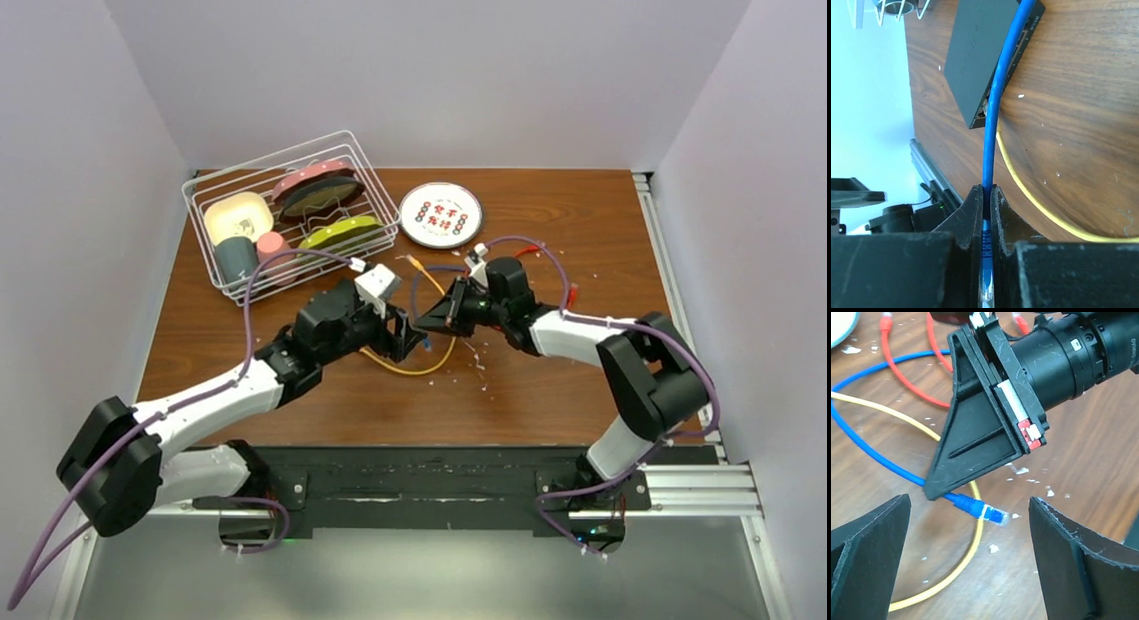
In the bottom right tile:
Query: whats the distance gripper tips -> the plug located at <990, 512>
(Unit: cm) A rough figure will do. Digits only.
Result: 6
